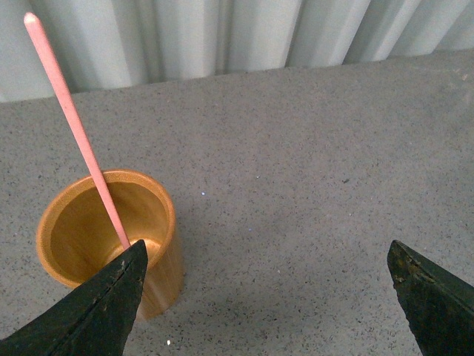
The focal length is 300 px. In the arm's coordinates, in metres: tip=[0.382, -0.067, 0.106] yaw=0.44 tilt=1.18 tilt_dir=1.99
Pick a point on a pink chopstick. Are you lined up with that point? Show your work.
Pink chopstick: pixel (33, 25)
Spot straight below the gripper: (229, 348)
Error right in the picture ≈ -0.114 m
Error up in the picture ≈ 0.109 m
Picture right, in the arm's axes = (cos(yaw), sin(yaw)) = (cos(0.44), sin(0.44)) = (0.905, 0.426)
Picture up, in the arm's axes = (-sin(yaw), cos(yaw)) = (-0.426, 0.905)
Move = error right × picture right + error up × picture up = -0.114 × (0.905, 0.426) + 0.109 × (-0.426, 0.905) = (-0.150, 0.050) m
Target = tip + move = (0.382, -0.067) + (-0.150, 0.050) = (0.232, -0.017) m
Length of the move = √((-0.150)² + 0.050²) = 0.158 m
Lined up (within 0.02 m)? 0.158 ≥ 0.02, so no
